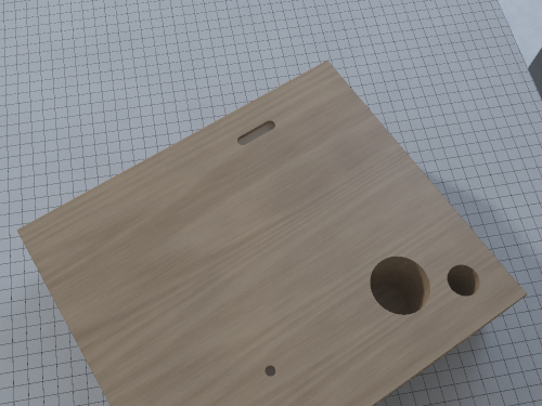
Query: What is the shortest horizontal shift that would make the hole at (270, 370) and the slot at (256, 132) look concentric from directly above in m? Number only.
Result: 0.14
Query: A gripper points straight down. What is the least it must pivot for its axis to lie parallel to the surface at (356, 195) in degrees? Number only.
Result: 90
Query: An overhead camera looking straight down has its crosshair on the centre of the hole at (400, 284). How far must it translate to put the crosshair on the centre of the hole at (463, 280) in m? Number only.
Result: 0.03
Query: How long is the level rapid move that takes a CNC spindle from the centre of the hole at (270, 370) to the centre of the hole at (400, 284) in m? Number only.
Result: 0.08
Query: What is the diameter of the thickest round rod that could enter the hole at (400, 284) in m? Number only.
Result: 0.03
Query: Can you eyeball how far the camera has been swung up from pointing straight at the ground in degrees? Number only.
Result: 24
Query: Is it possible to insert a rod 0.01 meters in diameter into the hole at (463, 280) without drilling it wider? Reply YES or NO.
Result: YES
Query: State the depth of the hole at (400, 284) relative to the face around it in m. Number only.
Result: 0.05
